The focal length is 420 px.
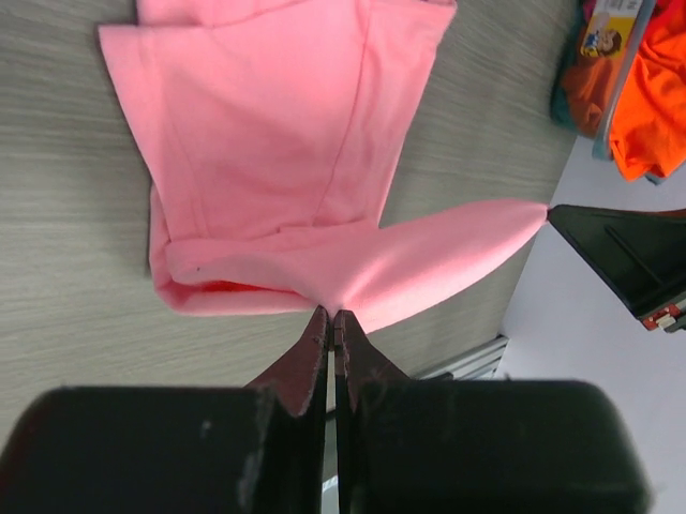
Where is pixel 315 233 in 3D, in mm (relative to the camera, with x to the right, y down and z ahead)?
(-23, -20, 336)

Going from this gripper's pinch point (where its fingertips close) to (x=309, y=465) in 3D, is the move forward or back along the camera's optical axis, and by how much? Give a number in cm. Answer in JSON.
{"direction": "back", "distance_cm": 9.0}

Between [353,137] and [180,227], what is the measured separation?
0.507 feet

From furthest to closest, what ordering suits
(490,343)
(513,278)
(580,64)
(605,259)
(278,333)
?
1. (490,343)
2. (513,278)
3. (580,64)
4. (278,333)
5. (605,259)

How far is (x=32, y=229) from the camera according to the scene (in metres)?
0.21

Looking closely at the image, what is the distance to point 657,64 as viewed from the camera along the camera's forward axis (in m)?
0.53

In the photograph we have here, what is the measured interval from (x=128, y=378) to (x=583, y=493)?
315 mm

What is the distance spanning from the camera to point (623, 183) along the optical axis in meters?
0.67

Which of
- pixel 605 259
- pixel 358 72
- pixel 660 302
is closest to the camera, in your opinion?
pixel 660 302

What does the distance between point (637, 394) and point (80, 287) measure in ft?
2.65

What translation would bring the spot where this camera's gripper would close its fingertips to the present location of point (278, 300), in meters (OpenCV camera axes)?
(-0.028, 0.001, 0.051)

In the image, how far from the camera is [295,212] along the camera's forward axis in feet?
1.08

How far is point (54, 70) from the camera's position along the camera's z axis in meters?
0.19

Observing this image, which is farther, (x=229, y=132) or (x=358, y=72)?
(x=358, y=72)

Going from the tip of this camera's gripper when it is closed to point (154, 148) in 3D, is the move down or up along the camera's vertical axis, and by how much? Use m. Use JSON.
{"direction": "up", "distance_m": 0.081}

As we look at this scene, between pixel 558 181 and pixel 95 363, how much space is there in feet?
2.27

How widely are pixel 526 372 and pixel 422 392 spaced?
88.8 centimetres

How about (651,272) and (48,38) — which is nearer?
(48,38)

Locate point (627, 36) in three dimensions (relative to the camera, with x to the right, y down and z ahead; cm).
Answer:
(31.1, -24.4, 45.6)

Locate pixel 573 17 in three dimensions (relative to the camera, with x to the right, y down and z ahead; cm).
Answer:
(27.8, -29.2, 50.2)

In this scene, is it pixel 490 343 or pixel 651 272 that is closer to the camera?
pixel 651 272

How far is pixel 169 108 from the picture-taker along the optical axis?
0.23 metres

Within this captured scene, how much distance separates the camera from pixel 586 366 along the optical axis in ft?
2.43

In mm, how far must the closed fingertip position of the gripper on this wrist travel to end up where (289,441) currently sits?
104

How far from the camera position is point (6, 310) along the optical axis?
222 millimetres

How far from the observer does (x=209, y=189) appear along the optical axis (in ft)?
0.89

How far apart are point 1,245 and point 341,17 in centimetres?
24.2
